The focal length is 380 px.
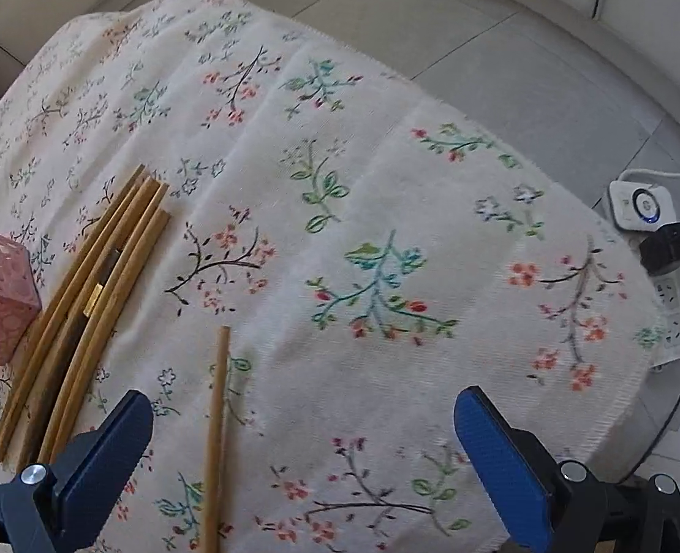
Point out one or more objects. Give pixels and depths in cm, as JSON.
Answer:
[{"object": "bench", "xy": [372, 227], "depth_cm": 15.1}, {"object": "stray bamboo chopstick", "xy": [214, 472], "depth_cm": 13.7}]

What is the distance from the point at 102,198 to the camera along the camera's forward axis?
19.4 centimetres

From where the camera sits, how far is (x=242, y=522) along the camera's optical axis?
0.128 m

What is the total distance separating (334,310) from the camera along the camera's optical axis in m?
0.145

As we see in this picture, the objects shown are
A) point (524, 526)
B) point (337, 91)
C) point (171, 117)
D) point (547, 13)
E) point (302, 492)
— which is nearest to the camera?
point (524, 526)

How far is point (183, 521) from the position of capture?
133 millimetres

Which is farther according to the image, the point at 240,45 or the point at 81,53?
the point at 81,53

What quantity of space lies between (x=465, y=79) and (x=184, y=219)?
462 millimetres

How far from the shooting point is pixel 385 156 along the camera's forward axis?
6.17 inches

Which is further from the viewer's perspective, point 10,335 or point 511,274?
point 10,335

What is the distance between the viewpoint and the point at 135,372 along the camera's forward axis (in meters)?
0.160

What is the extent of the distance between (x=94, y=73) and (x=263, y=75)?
20.6 centimetres

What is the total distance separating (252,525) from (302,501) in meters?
0.026

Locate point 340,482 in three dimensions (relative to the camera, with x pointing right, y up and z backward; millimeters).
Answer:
(1, -77, -126)

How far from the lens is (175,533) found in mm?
132

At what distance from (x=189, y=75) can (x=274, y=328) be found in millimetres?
177

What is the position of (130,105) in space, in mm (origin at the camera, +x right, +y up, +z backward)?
(-142, 121, -215)

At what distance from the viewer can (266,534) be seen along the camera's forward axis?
0.125 m
